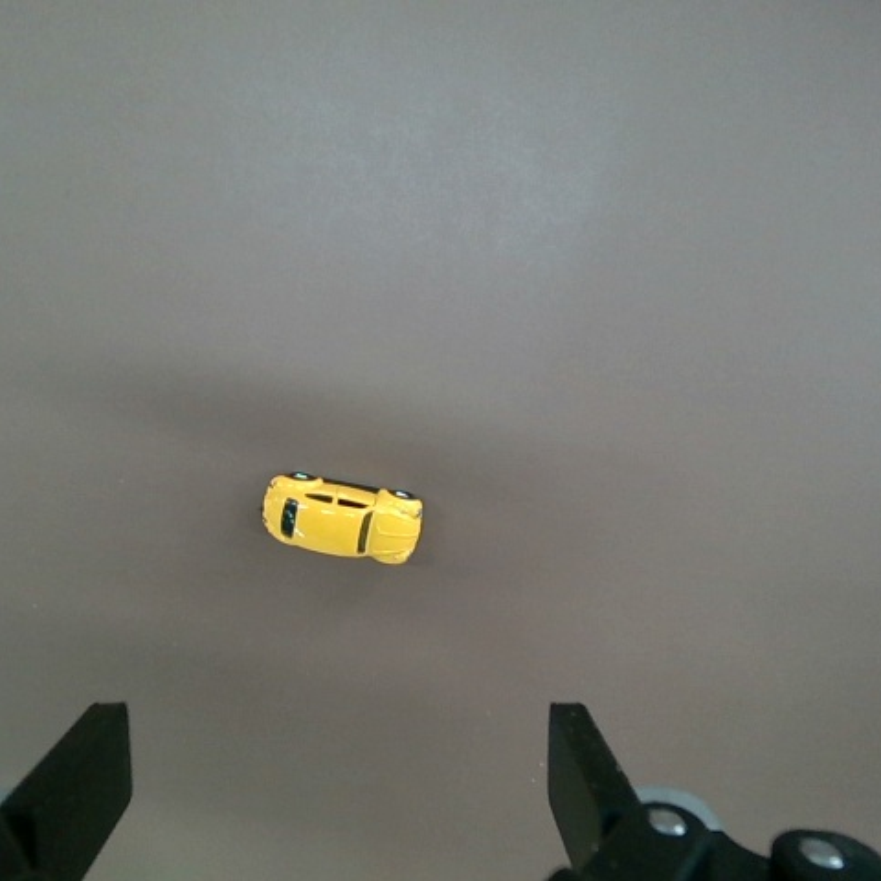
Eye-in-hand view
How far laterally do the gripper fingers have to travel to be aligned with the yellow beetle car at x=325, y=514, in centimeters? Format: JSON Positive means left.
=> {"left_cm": 2.8}
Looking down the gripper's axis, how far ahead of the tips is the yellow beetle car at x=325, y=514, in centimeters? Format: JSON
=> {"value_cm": 29.0}
